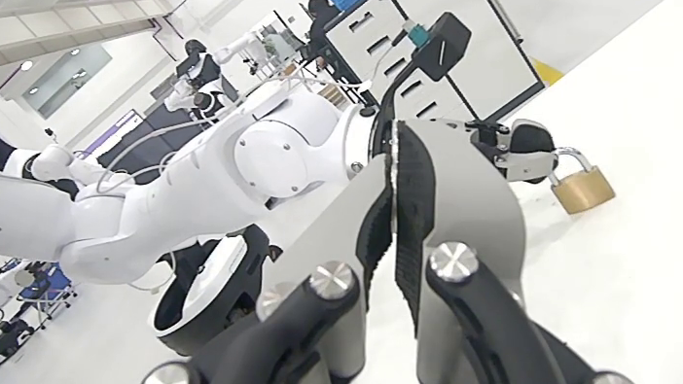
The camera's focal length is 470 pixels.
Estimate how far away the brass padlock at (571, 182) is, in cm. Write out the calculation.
Real size: about 4.3 cm
Opposite edges: (554, 194), (596, 166)
Size in the image = sqrt((596 - 554)^2 + (194 - 166)^2) = 50 px
Distance from the camera = focal length * real size / size in the image = 470 * 4.3 / 50 = 40.4 cm
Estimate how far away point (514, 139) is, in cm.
42.1
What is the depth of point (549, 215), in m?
0.441
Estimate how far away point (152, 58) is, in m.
5.722
